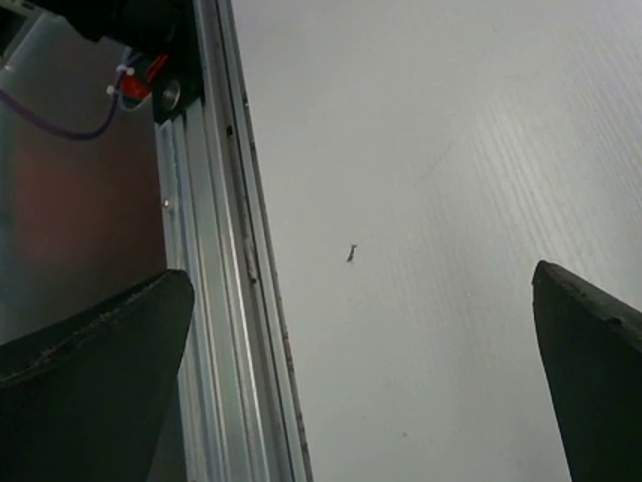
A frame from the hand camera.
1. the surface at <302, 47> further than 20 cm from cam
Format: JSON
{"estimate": true}
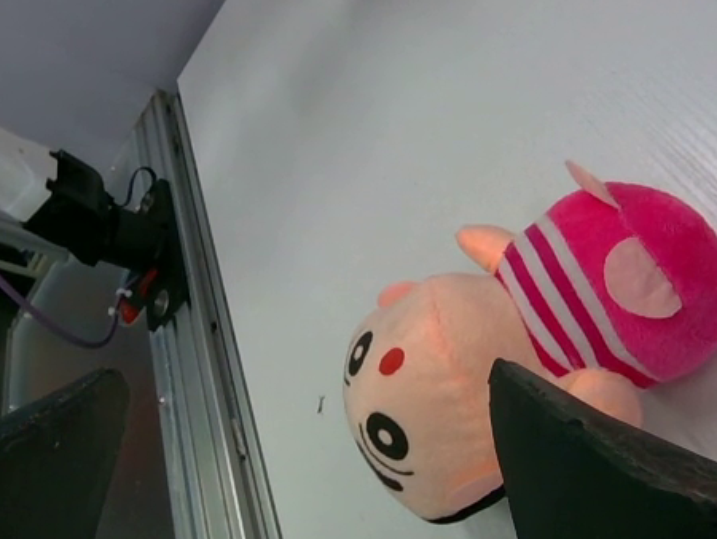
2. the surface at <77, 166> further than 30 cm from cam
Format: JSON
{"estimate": true}
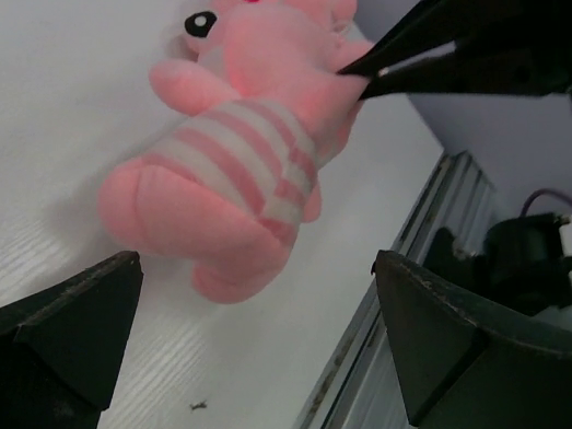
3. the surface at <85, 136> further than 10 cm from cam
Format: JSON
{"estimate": true}
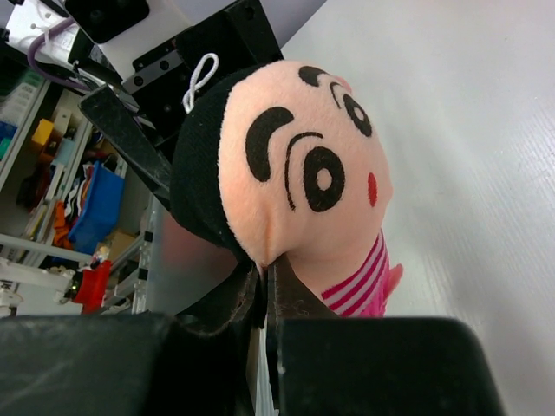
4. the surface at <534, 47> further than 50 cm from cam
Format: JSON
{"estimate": false}
